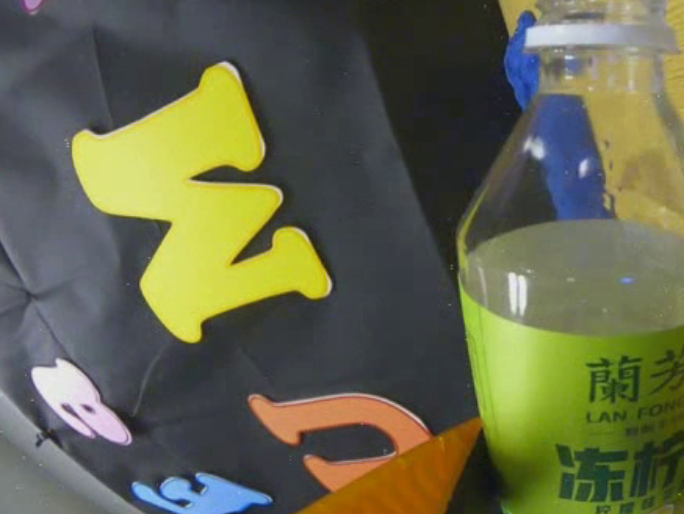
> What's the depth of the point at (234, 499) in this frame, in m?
It's roughly 0.888m from the lens.
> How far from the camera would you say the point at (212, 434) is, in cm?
It's roughly 81.3cm from the lens.
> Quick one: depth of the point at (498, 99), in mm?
The depth is 537mm.
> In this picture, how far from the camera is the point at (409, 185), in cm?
Roughly 58.5cm.
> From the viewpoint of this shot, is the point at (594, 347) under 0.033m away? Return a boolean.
false
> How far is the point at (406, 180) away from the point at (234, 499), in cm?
~78.7cm
